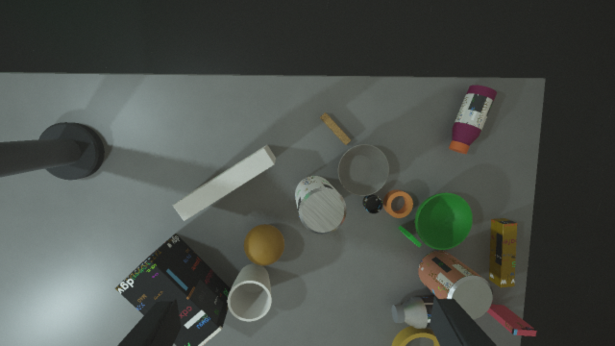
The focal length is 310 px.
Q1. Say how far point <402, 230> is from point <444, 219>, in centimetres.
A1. 9

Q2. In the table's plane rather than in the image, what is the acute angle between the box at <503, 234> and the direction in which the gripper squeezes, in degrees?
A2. 88

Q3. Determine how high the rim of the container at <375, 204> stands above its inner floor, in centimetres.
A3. 2

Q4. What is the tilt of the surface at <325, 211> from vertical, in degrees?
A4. 90

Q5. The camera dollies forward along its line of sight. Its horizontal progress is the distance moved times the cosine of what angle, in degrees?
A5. 81

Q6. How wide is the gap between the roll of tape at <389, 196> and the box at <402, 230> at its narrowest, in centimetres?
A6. 2

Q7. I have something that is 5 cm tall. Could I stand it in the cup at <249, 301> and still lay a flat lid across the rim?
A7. Yes

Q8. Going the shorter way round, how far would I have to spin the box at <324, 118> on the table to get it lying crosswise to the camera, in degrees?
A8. 46

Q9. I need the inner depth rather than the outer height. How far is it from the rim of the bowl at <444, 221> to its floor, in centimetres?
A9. 4

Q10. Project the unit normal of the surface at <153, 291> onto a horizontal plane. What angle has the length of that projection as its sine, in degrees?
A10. 0

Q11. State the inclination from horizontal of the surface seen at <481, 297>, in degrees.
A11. 0

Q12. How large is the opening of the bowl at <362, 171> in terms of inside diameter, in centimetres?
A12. 8

